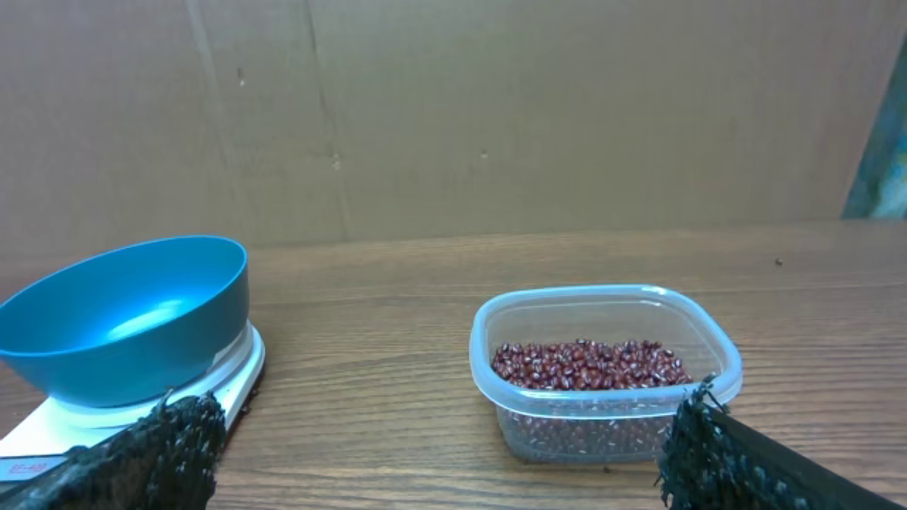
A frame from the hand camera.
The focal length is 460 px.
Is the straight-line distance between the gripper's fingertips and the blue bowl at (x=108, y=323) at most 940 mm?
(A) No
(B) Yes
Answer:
B
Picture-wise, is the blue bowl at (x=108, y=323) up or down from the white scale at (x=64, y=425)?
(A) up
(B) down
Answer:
A
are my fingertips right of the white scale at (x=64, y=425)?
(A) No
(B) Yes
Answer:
B
